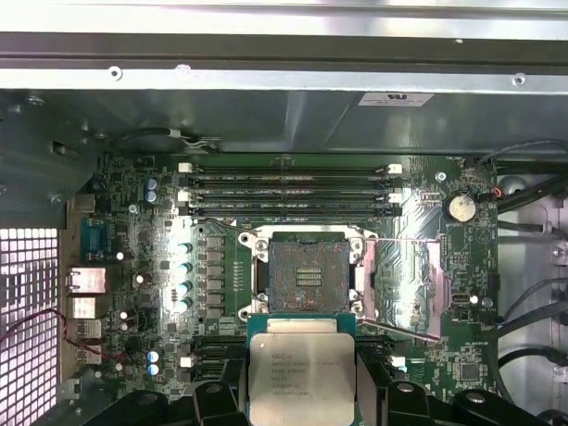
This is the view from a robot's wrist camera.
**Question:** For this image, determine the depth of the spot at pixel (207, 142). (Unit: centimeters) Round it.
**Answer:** 25 centimeters.

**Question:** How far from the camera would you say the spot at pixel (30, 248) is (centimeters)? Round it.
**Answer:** 21 centimeters.

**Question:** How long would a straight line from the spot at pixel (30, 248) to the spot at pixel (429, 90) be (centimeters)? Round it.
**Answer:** 22 centimeters.

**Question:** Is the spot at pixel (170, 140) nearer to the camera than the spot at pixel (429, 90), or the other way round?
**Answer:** The spot at pixel (429, 90).

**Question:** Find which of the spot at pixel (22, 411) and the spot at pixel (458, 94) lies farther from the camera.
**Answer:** The spot at pixel (22, 411).

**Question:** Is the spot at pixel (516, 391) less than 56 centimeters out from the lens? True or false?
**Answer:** True.

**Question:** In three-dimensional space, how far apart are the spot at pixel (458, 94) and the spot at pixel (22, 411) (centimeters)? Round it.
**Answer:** 26 centimeters.

